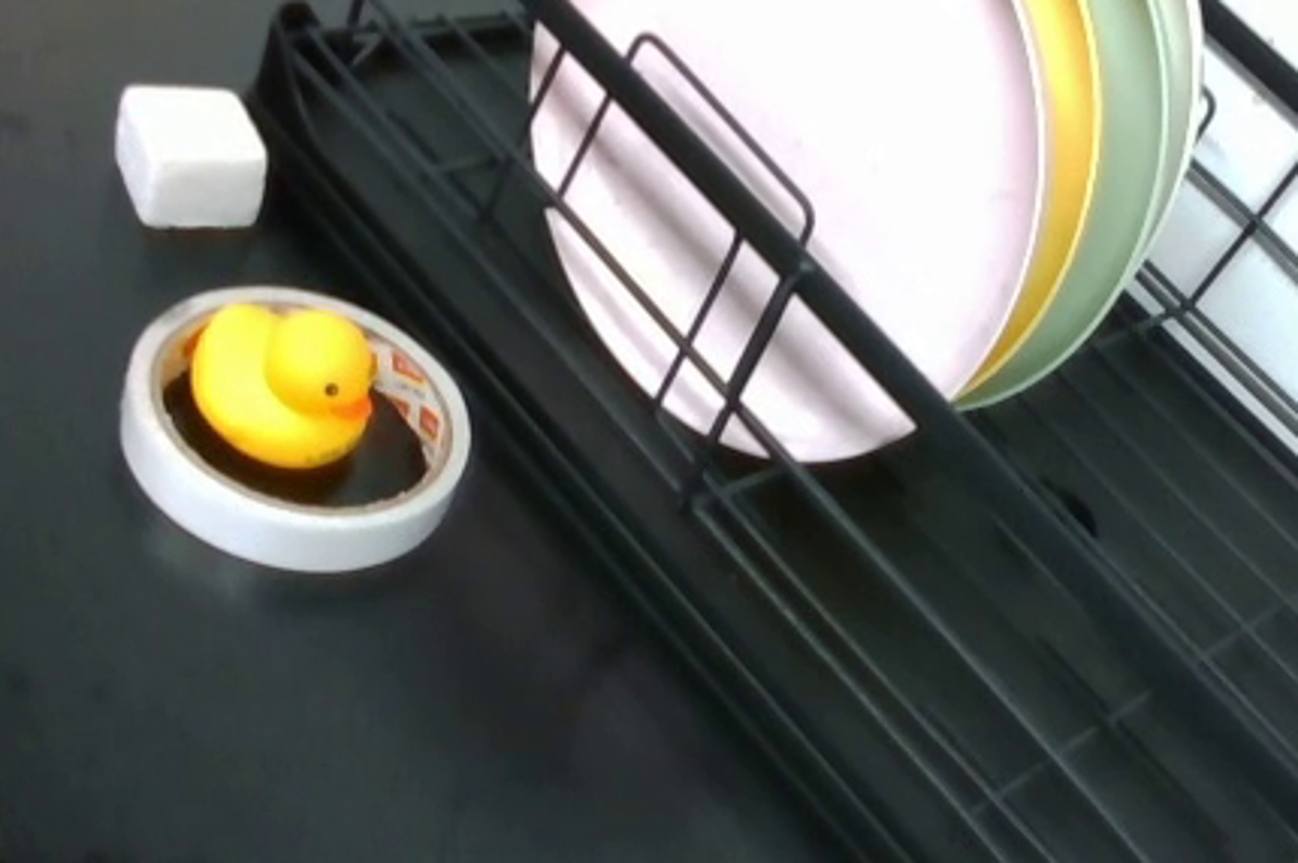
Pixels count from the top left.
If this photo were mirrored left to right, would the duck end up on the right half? Yes
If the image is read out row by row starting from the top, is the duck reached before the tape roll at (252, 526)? Yes
